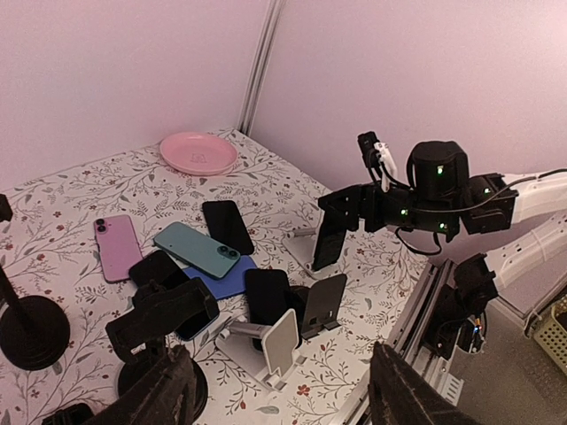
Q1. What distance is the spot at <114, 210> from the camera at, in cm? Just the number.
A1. 52.0

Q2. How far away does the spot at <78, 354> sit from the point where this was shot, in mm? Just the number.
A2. 299

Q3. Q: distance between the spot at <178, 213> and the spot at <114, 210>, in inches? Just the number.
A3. 5.0

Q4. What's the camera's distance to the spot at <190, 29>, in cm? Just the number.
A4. 61.4

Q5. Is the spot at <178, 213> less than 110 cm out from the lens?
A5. Yes.

